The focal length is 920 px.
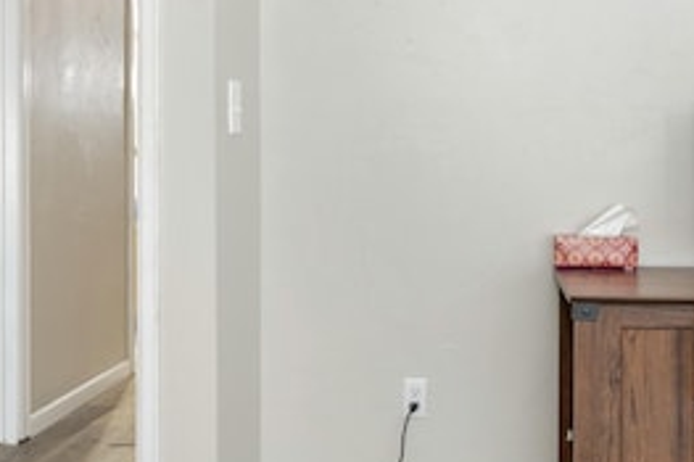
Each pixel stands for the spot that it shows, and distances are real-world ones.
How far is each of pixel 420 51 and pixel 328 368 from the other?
0.97 meters

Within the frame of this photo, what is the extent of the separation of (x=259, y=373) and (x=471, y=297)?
66 cm

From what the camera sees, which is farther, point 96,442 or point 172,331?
point 96,442

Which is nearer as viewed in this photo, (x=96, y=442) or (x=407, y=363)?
(x=407, y=363)

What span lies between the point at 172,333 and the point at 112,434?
5.14 ft

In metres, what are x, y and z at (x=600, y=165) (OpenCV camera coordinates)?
(0.74, -0.19, 2.63)

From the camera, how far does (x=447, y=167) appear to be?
2.71 metres

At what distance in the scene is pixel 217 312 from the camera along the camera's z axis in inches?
94.3

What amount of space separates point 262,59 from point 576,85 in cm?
92

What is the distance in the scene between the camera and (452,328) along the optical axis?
8.99 ft

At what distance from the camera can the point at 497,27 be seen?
8.73 feet

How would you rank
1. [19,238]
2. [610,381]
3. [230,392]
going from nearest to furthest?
[610,381]
[230,392]
[19,238]

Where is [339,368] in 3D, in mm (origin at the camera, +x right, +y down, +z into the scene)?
(-12, 402, 2795)

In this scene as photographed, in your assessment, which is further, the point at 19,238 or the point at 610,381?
the point at 19,238

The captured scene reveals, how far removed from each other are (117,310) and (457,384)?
2282 millimetres

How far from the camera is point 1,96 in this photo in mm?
3677

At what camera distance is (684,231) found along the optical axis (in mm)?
2583

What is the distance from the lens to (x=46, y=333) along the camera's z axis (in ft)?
12.9

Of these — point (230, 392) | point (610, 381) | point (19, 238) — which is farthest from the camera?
point (19, 238)

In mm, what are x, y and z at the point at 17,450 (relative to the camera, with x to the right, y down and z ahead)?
(-1174, 791, 3680)

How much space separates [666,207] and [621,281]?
43 cm

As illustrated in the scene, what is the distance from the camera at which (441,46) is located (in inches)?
106

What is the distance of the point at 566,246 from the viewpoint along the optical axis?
2.49 m
